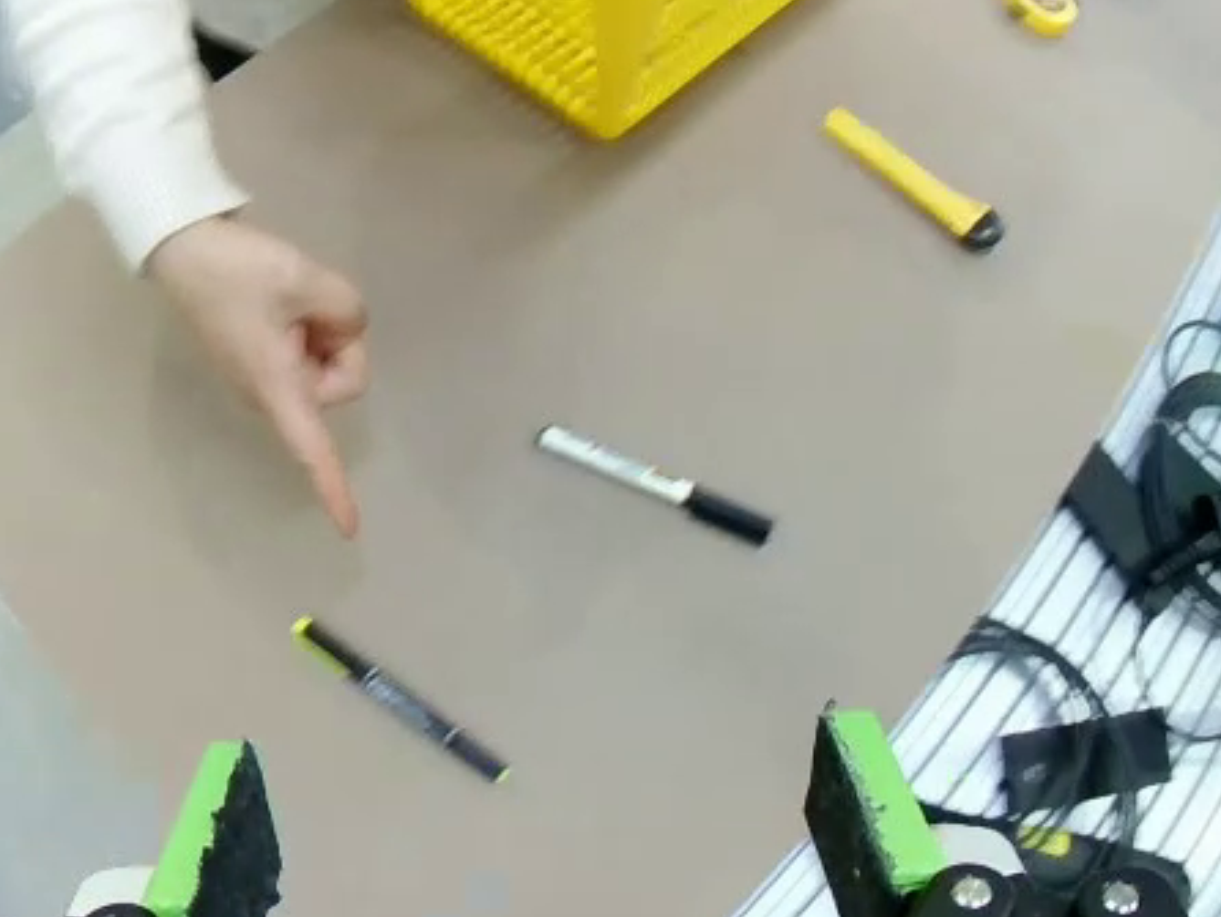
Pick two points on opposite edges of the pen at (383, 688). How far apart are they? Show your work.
Physical span ≈ 13.5 cm
Edge pixels: (296, 622), (503, 779)
Span in pixels = √((503 − 296)² + (779 − 622)²) = 260 px
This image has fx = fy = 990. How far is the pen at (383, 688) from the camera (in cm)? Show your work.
Distance from the camera = focal length × physical span / span in pixels = 990 × 13.5 / 260 = 51.4 cm
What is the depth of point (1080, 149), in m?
0.635
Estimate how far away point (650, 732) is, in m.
0.496
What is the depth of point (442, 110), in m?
0.627
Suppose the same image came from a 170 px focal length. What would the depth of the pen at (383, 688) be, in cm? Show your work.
Distance from the camera = focal length × physical span / span in pixels = 170 × 13.5 / 260 = 8.8 cm
